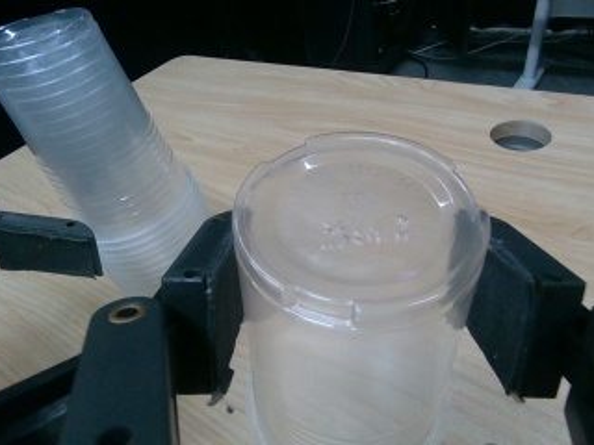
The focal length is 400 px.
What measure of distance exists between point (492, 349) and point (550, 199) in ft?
0.857

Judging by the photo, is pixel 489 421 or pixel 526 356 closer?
pixel 526 356

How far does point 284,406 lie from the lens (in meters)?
0.085

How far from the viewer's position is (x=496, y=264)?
7.6cm

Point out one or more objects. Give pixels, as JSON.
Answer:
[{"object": "single clear plastic cup", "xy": [355, 279]}]

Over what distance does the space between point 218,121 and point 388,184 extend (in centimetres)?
43.1

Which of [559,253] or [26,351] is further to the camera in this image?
[26,351]

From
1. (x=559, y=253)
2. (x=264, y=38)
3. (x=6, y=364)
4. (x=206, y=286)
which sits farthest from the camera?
(x=264, y=38)

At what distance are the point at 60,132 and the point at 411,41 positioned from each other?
78.65 inches

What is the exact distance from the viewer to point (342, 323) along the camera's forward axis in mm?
64

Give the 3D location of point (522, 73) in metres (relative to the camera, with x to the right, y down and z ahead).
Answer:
(0.913, -0.604, 1.588)

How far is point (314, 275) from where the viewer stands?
0.067 metres

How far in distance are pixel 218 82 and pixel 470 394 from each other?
0.505m

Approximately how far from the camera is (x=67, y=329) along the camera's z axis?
29.2cm

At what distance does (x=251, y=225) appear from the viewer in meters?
0.074

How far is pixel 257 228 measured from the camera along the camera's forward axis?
0.074 metres

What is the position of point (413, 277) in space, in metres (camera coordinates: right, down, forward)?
(0.019, 0.009, 0.066)

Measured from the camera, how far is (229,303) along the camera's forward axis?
0.078 meters
